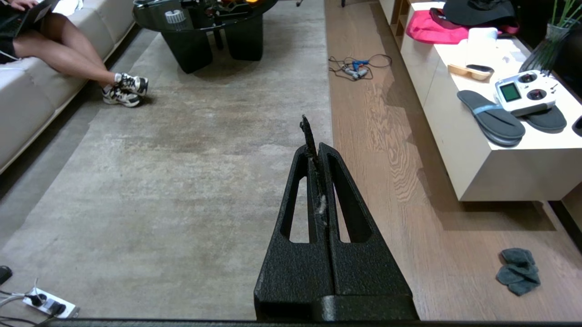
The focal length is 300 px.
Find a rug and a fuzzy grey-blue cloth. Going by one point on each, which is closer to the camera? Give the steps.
Rug: pixel (140, 241), depth ≈ 123.2 cm
Fuzzy grey-blue cloth: pixel (518, 276), depth ≈ 101.9 cm
Depths: 101.9 < 123.2
Answer: fuzzy grey-blue cloth
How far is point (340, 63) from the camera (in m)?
2.02
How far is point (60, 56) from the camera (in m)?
1.58
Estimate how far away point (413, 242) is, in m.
1.15
